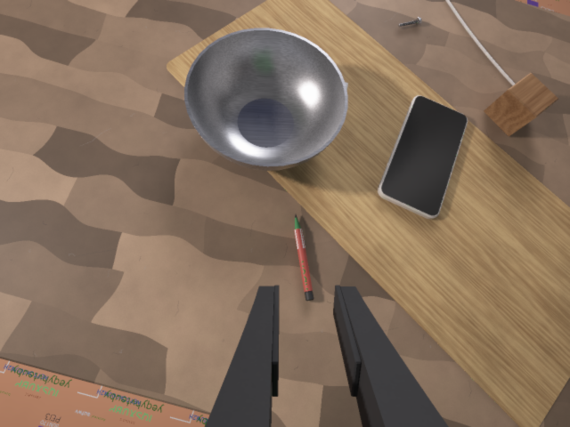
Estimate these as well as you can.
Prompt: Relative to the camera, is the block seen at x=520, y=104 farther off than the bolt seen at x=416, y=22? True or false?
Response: false

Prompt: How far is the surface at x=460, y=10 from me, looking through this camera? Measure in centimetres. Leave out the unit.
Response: 47.4

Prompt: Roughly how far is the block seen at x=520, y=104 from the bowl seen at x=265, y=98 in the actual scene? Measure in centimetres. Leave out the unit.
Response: 29.6

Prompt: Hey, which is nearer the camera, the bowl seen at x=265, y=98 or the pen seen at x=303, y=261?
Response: pen

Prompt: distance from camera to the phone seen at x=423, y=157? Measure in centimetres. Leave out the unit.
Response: 38.3

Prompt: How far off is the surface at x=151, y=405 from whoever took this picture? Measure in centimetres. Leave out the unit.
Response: 108.2

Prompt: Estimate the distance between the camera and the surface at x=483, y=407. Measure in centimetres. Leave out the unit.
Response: 31.6

